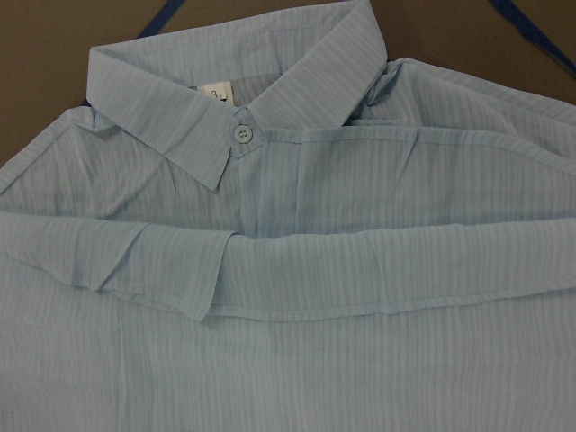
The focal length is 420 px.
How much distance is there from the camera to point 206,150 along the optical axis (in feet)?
0.992

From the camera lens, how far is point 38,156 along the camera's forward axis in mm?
325

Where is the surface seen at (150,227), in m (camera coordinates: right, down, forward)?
(-0.105, 0.010, 0.315)

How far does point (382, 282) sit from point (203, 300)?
0.131m

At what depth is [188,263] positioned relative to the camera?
311 mm

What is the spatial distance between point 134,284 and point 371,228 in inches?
7.25

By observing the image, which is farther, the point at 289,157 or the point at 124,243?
the point at 124,243

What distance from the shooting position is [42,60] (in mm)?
319

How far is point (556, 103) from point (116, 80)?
0.302 metres

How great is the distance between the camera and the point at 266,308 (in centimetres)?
30.5

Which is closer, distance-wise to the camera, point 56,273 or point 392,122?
point 392,122

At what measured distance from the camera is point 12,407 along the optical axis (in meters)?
0.352

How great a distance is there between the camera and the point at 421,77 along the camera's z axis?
0.904 ft

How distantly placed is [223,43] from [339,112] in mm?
96

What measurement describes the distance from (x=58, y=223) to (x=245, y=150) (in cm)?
15.9

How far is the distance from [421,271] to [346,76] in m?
0.143

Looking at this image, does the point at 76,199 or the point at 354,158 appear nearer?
the point at 354,158

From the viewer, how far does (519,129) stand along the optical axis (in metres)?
0.270

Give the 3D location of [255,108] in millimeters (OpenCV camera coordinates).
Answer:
(-24, -75, 294)

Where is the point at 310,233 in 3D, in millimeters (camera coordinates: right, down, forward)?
(16, 14, 298)

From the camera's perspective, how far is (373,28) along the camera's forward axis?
277 mm
